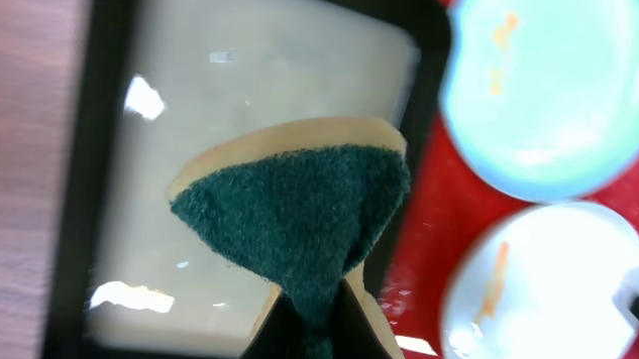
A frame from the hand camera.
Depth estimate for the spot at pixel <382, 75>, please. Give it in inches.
8.6
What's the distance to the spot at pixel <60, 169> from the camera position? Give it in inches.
7.8
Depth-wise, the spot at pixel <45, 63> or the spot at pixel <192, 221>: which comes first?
spot at pixel <192, 221>
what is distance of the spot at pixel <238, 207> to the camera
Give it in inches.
2.8
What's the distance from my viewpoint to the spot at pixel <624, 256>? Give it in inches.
11.1
